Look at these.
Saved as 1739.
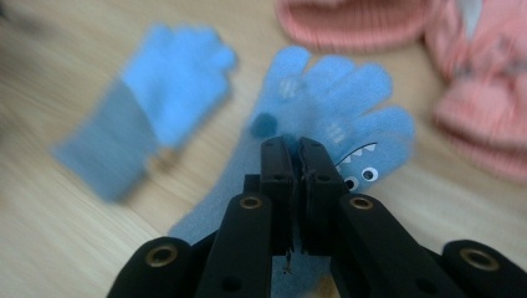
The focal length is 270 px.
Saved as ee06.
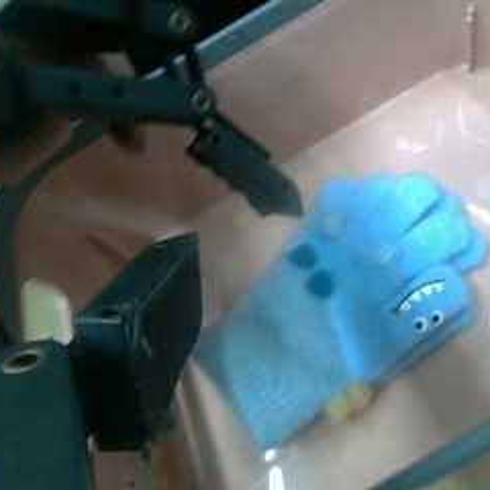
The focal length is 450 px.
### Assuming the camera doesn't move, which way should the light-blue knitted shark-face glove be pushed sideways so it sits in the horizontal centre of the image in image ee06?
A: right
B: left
B: left

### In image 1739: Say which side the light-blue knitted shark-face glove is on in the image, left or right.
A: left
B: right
A: left

